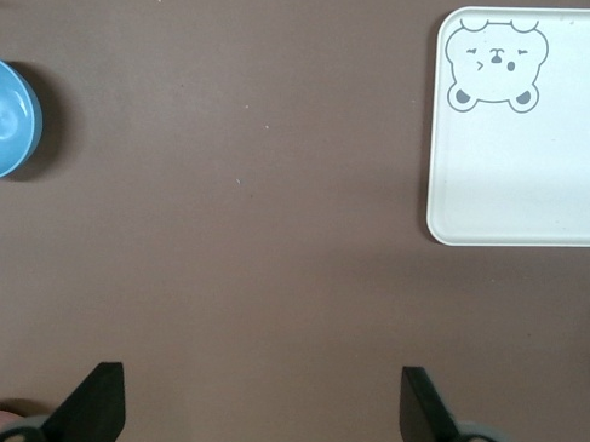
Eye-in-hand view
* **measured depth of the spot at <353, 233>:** 22 inches
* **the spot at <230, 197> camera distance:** 22 inches
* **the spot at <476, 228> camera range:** 22 inches
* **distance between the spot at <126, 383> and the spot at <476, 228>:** 19 inches
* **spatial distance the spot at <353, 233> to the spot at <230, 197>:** 6 inches
